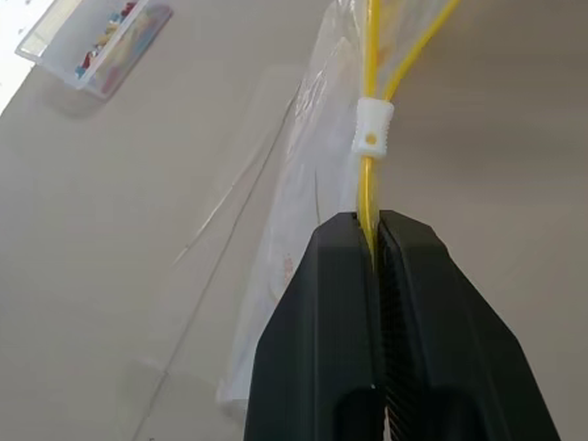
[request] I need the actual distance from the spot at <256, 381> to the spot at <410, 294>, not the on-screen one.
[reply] 0.9in
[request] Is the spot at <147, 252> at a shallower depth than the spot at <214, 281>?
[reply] No
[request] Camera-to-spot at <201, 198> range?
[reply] 9.7in
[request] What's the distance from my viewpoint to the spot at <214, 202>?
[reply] 9.4in
